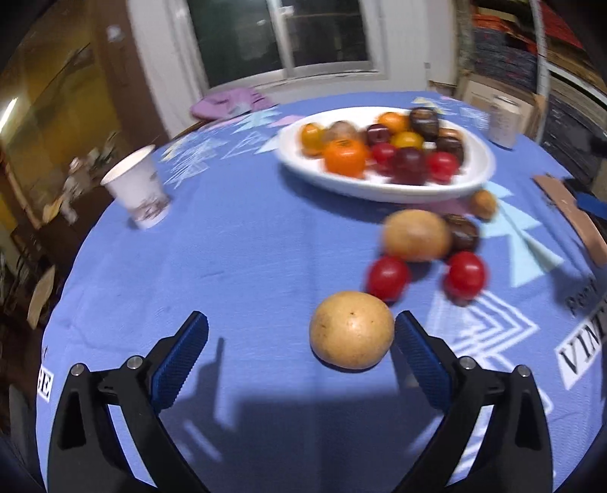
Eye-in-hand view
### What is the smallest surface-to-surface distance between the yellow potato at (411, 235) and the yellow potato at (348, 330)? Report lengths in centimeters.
about 3.3 cm

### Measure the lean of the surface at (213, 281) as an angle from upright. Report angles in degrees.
about 90 degrees

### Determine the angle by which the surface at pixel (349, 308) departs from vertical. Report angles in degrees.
about 85 degrees

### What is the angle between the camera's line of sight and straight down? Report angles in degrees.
about 44 degrees

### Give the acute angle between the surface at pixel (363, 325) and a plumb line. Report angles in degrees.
about 71 degrees

